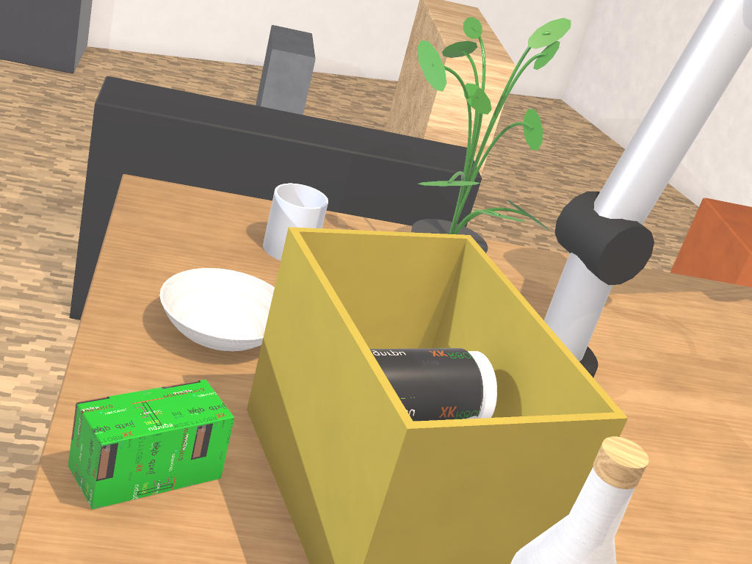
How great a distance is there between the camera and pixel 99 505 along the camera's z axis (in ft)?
2.950

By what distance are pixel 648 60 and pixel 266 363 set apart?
389.4cm

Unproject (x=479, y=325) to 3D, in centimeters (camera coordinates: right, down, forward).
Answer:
(10.3, 4.4, 102.1)

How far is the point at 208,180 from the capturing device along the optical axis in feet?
7.561

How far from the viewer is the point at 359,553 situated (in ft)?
2.657

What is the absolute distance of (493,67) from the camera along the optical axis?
2.429 meters

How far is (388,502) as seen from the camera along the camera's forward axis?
775mm

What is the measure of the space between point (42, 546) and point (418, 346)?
0.439 m

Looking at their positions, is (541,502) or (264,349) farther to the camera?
(264,349)

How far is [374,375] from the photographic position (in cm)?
79.1

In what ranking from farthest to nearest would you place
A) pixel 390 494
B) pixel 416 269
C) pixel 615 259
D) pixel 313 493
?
1. pixel 615 259
2. pixel 416 269
3. pixel 313 493
4. pixel 390 494

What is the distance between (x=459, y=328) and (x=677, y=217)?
126.72 inches

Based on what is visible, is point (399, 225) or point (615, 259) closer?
point (615, 259)

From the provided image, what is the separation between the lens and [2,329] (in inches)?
92.69

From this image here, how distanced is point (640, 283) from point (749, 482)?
1.528ft

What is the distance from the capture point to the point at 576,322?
1222mm

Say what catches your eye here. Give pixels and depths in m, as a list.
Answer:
- mug [292,214]: 1.338 m

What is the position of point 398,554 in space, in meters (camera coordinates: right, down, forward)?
(0.018, 0.217, 0.813)
